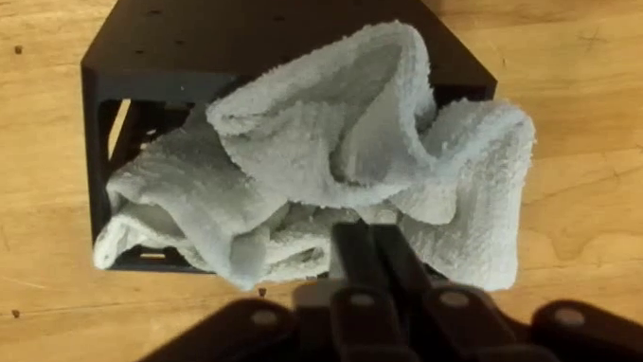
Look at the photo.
From the lens, the towel located at 317,134 is about 8.0 inches away.
The depth at point 239,117 is 8.6 inches.
Of point 337,89 and point 513,304, the one in front from the camera's view is point 337,89.
